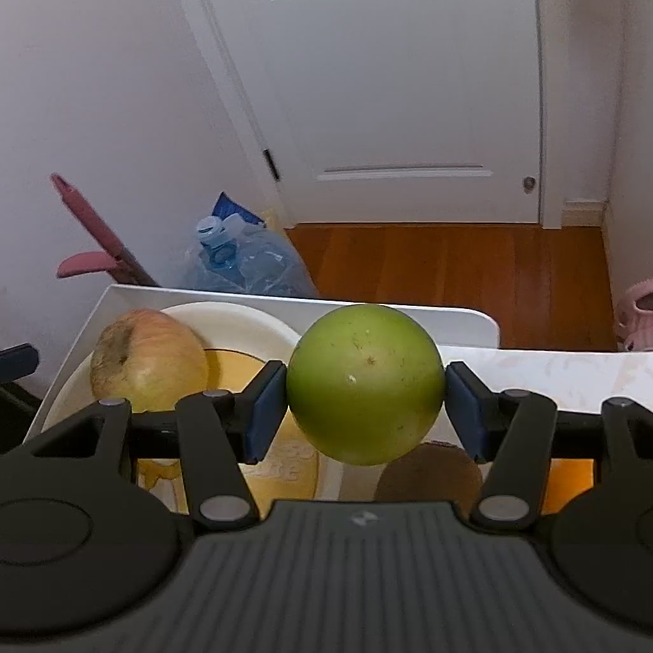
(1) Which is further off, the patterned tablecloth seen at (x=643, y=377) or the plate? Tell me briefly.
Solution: Farther: the plate
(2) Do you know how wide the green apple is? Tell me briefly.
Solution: Around 0.045 m across.
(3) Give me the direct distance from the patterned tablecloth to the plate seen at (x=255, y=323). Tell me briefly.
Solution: It comes to 0.230 m.
